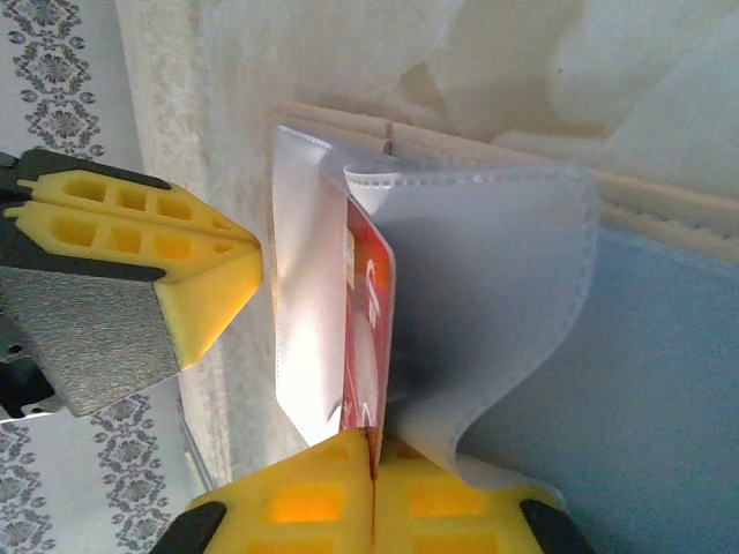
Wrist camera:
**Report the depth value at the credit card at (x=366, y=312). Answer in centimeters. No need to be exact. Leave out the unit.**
8

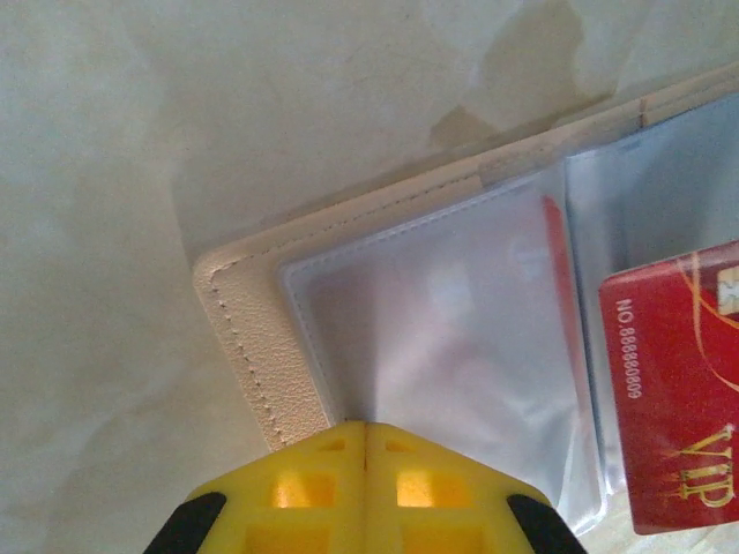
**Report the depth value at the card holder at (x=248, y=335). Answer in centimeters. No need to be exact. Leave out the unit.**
9

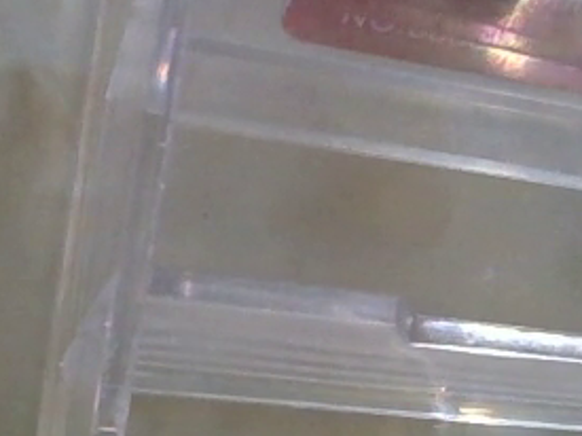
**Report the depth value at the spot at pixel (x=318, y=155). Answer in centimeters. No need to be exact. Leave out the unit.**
12

